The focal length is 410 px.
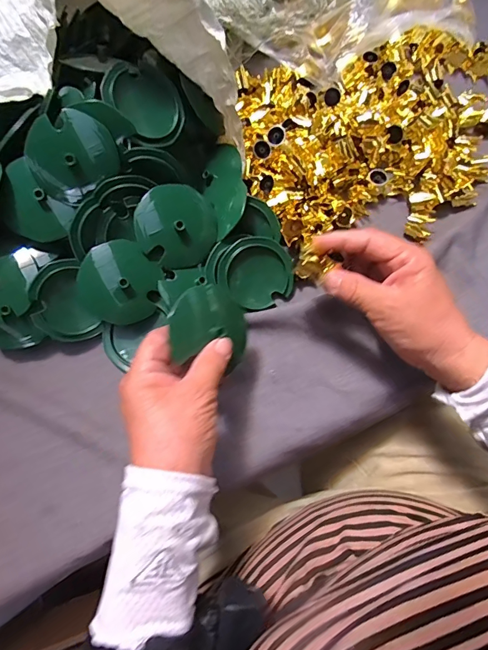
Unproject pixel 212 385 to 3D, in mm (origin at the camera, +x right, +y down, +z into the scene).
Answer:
(-23, 44, 295)

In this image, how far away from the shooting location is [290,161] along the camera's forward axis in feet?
1.440

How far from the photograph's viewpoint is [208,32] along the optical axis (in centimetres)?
35.6

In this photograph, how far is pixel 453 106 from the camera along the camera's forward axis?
1.653ft

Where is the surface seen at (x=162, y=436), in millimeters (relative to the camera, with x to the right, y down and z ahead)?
(-53, 72, 265)

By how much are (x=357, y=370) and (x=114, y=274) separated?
271 millimetres

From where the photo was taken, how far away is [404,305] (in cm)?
30.8

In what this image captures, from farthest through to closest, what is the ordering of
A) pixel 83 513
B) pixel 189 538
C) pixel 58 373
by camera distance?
pixel 58 373 → pixel 83 513 → pixel 189 538

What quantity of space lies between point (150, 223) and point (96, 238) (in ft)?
0.276

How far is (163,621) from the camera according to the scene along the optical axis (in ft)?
0.783

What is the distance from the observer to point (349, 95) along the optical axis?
1.656ft

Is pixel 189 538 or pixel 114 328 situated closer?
pixel 189 538

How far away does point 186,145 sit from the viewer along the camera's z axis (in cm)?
42.6

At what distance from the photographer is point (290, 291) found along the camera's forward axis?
0.421 metres

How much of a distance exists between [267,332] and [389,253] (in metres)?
0.141

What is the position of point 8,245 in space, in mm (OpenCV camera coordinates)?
(-221, -75, 383)

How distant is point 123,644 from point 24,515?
0.599ft

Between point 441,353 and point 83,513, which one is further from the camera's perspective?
point 83,513

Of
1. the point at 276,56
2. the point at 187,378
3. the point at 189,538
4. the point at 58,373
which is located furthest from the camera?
the point at 276,56

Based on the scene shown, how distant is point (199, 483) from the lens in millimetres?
268

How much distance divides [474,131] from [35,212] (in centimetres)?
51.1

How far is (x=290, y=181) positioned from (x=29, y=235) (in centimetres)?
26.8

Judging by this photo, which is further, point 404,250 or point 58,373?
point 58,373
